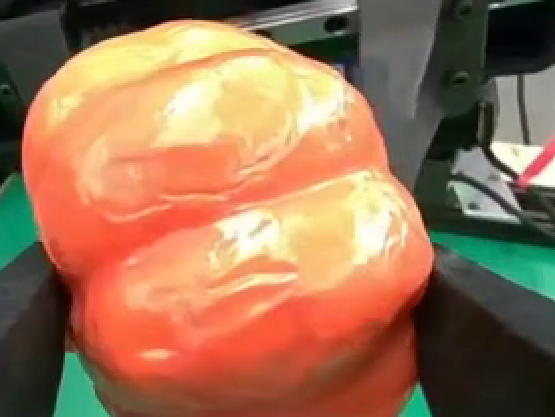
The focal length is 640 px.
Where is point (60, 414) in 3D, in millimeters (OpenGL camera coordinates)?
(-125, -117, -363)

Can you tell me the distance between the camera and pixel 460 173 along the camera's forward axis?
0.580 m

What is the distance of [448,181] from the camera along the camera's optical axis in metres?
0.564

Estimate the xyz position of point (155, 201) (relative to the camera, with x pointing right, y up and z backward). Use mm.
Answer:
(-17, 1, -86)

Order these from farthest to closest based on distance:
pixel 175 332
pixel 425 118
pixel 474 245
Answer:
pixel 474 245 > pixel 425 118 > pixel 175 332

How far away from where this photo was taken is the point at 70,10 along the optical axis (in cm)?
16.2

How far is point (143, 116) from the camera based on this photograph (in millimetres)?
87

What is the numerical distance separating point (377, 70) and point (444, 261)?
0.055m

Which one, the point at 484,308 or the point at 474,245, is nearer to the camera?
the point at 484,308

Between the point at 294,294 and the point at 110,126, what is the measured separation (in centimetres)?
3.4

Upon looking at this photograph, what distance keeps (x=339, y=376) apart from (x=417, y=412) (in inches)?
13.09

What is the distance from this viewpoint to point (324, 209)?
0.300ft

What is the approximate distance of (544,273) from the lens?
0.540 metres

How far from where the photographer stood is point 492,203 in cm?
56.9

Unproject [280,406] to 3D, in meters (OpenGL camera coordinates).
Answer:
(0.000, -0.028, -0.095)

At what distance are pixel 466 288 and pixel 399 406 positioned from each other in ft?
0.081

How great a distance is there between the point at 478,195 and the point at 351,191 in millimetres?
505

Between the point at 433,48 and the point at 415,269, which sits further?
the point at 433,48

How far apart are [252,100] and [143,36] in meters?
0.023

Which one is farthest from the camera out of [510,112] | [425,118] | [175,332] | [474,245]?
[510,112]

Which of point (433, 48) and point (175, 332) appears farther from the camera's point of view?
point (433, 48)

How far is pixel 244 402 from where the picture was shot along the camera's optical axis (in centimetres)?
9.1

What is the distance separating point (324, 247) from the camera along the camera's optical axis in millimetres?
89
